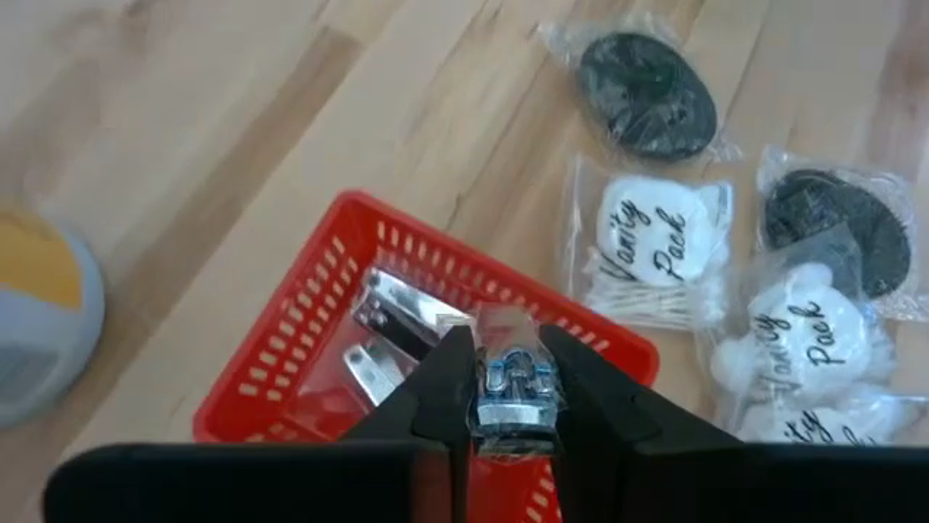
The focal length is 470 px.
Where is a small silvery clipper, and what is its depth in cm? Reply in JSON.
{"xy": [511, 395], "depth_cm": 8.0}
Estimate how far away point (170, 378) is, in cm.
22.5
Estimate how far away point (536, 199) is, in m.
0.274
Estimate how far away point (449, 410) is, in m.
0.066
